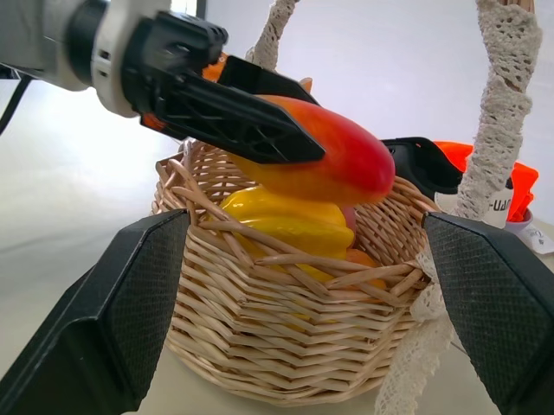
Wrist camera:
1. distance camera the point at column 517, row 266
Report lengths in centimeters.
6.5 cm
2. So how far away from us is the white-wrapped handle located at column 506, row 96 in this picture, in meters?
0.125 m
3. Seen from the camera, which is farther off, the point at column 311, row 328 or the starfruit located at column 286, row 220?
the starfruit located at column 286, row 220
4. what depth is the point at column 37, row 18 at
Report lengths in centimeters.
14.6 cm
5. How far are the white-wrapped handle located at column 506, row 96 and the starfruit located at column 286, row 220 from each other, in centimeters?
12.3 cm
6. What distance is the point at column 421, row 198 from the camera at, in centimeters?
27.0 cm
